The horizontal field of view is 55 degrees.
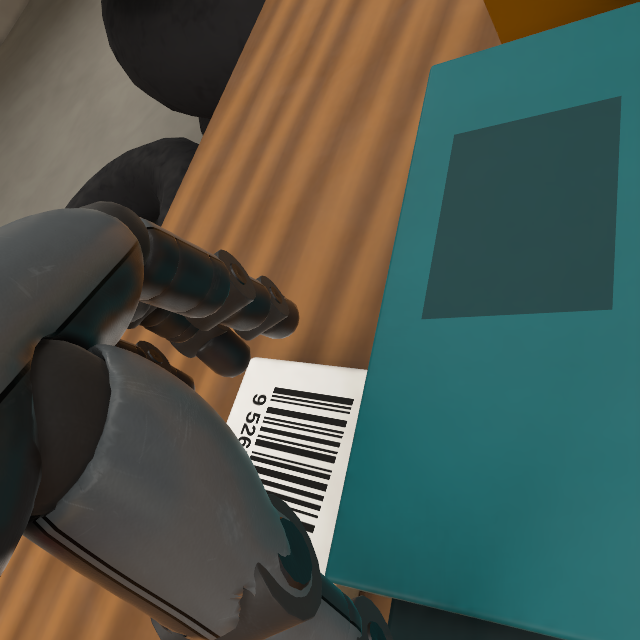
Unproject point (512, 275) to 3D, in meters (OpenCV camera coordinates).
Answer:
(0.058, -0.013, 0.185)

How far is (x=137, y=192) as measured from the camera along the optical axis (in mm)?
1920

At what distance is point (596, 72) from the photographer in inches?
7.99

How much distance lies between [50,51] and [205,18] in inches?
124.08

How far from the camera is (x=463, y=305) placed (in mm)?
190

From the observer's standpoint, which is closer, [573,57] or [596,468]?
[596,468]

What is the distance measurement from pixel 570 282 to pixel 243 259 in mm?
265

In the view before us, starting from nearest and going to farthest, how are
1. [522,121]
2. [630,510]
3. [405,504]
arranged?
[630,510] < [405,504] < [522,121]

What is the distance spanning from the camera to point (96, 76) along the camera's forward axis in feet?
10.14

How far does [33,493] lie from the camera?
73 mm

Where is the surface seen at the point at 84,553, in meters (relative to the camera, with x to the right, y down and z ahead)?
(-0.032, 0.032, 0.085)

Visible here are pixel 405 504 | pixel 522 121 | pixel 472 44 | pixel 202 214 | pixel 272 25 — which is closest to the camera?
pixel 405 504

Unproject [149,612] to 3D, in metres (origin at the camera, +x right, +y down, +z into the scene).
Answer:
(-0.026, 0.045, 0.095)

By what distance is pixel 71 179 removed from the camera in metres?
2.68

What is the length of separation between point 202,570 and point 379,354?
117 mm

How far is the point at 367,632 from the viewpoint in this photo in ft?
0.40

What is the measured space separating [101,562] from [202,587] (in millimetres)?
16

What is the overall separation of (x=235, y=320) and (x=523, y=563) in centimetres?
10.0

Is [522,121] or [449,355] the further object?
[522,121]

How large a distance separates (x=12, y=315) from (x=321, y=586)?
0.234 ft

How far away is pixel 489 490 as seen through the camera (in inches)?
6.29

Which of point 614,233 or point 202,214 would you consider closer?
point 614,233

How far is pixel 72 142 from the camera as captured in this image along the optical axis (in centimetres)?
286.9
